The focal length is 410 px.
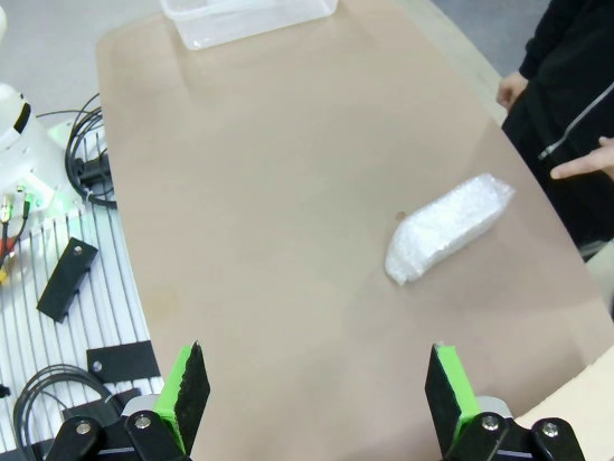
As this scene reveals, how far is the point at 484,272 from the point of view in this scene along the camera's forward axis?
0.501 meters

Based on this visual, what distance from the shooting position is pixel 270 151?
1.880 feet

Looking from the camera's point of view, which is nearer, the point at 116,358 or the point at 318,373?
the point at 318,373

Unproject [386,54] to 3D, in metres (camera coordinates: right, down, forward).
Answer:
(0.141, -0.309, 0.661)

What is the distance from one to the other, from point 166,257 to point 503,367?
45.5 cm

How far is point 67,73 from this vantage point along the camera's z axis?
1.878m

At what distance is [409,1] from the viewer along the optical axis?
6.879 ft

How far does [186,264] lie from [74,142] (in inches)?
17.88

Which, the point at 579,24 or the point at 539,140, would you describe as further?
the point at 539,140

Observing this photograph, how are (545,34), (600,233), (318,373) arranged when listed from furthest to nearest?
(600,233) → (545,34) → (318,373)

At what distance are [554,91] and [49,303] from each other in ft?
3.061

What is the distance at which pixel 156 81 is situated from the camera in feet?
2.086

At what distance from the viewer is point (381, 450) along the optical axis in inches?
16.26

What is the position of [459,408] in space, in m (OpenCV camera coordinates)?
(0.046, 0.053, 0.107)

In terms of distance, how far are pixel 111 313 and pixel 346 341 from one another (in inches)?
15.94

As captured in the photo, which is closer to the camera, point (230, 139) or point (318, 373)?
point (318, 373)

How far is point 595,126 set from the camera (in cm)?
50.3

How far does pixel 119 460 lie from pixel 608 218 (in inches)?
30.52

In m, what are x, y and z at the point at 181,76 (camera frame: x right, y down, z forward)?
(-0.212, -0.263, 0.638)

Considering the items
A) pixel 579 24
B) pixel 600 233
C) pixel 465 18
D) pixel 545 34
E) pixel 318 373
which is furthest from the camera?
pixel 465 18

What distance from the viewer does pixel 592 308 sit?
1.573ft

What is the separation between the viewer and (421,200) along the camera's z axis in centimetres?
54.3

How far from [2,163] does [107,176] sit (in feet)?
0.676
